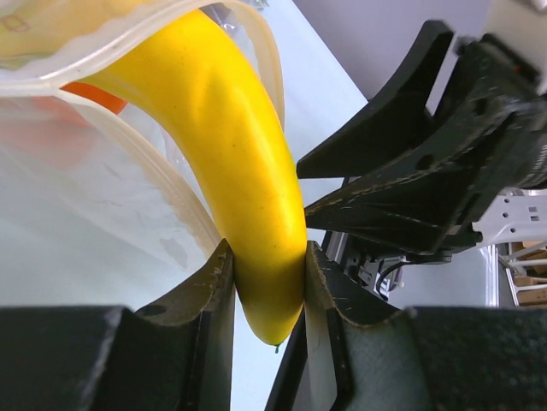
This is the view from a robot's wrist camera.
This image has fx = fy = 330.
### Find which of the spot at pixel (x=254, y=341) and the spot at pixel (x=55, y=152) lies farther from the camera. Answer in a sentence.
It would be the spot at pixel (x=254, y=341).

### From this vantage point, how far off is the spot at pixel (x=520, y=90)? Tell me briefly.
Around 14.4 cm.

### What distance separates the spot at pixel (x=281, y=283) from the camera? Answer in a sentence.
The spot at pixel (x=281, y=283) sits about 12.7 cm away.

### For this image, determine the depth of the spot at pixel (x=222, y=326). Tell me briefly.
10.0 cm.

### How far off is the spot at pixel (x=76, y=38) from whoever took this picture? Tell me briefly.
About 9.9 cm.

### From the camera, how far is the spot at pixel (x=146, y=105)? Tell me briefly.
Roughly 11.1 cm from the viewpoint.

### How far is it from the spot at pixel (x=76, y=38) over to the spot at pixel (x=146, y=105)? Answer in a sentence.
My estimate is 2.6 cm.

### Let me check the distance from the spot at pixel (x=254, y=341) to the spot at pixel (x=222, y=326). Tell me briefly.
Around 26.4 cm.

